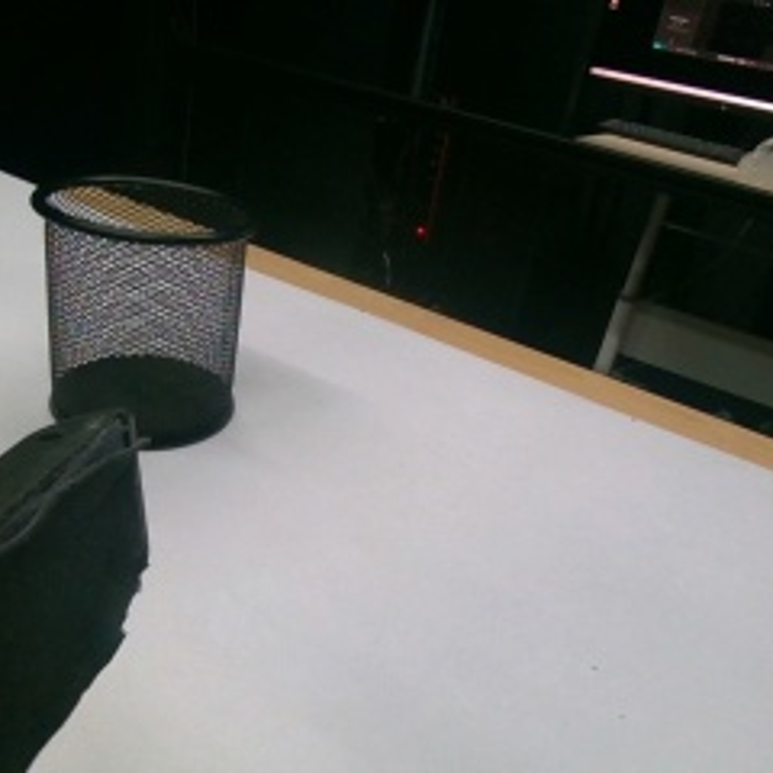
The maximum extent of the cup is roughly twelve centimetres.
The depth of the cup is twenty-eight centimetres.
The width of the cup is eight centimetres.
